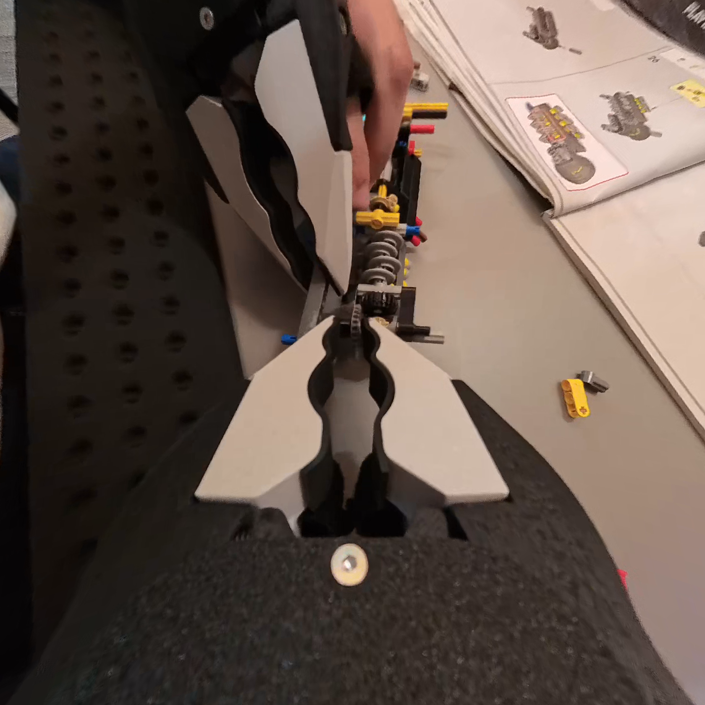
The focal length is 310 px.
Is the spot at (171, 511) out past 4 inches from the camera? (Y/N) N
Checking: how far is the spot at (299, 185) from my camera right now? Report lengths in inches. Roughly 5 inches.
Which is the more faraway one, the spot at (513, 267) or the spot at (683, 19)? Probably the spot at (683, 19).
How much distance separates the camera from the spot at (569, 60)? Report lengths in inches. 11 inches, roughly.
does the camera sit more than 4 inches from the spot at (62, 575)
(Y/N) Y
